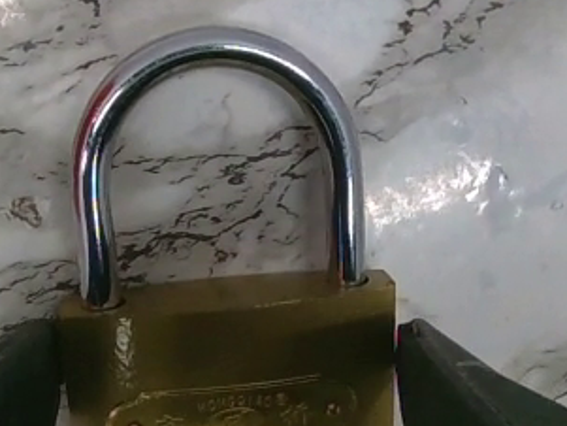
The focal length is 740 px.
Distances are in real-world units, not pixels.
Quick check: how far is the spot at pixel <64, 221> from the spot at pixel <502, 262>?
=> 0.095m.
What's the range from the camera to the spot at pixel <64, 221>?
=> 0.145m.
ok so the spot at pixel <502, 262> and the spot at pixel <40, 174>, which one is further away from the camera in this shot
=> The spot at pixel <502, 262>.
Compute the depth of the spot at pixel <524, 240> in camera coordinates.
=> 0.166m.
Depth to the spot at pixel <145, 191>, please.
=> 0.147m.
